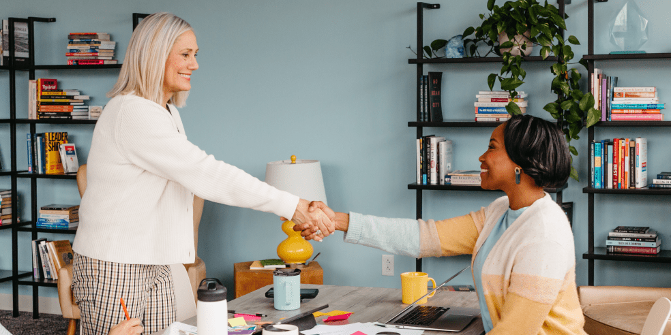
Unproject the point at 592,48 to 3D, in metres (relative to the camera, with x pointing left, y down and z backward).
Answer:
(-1.32, -0.61, -3.25)

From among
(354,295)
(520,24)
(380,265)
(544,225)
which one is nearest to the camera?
(544,225)

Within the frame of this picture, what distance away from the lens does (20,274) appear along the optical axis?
4.51 meters

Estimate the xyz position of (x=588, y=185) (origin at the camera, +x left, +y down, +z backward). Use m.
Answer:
(-1.31, 0.09, -3.29)

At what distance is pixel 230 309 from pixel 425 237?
644 millimetres

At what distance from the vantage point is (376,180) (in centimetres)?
382

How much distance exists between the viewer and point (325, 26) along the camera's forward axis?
12.7 feet

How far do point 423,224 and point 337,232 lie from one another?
1.91m

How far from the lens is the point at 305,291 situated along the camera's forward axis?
2.09 metres

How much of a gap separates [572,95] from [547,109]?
14 cm

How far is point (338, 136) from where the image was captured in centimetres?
388

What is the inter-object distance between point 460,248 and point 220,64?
2.54 metres

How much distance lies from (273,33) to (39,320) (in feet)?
8.19

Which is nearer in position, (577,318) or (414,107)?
(577,318)

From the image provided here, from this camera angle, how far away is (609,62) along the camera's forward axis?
341cm

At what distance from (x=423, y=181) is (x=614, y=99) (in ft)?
3.48

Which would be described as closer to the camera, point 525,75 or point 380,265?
point 525,75

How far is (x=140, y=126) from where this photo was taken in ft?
5.86

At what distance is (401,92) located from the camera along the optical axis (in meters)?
3.73

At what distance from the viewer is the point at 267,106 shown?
4.01m

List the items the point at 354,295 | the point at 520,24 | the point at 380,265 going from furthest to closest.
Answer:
the point at 380,265 → the point at 520,24 → the point at 354,295

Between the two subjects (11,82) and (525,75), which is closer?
(525,75)

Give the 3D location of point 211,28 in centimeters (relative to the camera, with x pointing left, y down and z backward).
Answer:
(80, -89, -409)
